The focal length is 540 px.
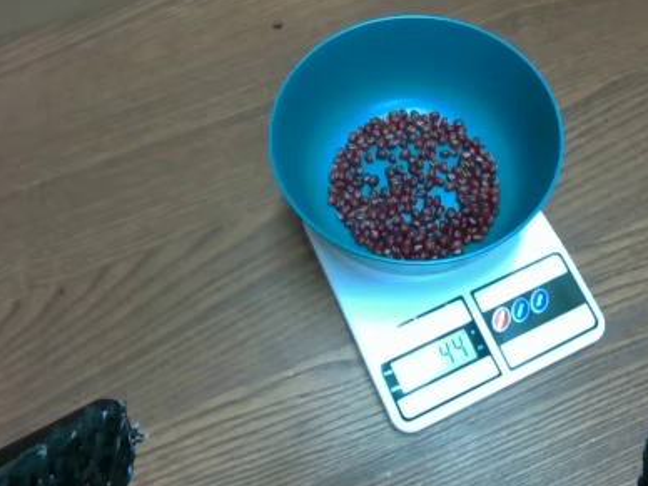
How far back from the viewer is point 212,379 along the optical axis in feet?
1.196

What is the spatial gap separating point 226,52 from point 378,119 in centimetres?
17.4

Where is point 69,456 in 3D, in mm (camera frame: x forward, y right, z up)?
(85, -37, -31)

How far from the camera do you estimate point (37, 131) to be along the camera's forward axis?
0.465 metres

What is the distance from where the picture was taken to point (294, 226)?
402 mm

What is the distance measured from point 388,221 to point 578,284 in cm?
13.2

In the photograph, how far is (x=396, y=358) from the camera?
0.336 meters

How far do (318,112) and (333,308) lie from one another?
13.0 cm

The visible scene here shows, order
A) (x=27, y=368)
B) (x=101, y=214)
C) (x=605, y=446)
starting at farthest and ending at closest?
1. (x=101, y=214)
2. (x=27, y=368)
3. (x=605, y=446)

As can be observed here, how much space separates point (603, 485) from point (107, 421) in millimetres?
316

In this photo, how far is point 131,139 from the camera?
45.1cm

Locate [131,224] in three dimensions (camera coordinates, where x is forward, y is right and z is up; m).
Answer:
(0.420, -0.139, 0.014)

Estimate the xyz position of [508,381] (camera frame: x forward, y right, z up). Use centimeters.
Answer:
(32.5, 11.5, -8.6)

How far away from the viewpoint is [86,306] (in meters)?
0.397

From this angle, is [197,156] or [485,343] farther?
[197,156]

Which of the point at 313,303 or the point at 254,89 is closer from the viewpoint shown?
the point at 313,303

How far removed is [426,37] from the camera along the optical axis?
0.340 m

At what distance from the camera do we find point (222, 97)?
18.00 inches

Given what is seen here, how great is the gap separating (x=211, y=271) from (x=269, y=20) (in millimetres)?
236

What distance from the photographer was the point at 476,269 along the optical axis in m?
0.346

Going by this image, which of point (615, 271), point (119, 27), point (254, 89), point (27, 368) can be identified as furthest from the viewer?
point (119, 27)

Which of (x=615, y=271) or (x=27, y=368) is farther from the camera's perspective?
(x=27, y=368)

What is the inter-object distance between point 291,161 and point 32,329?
0.218m
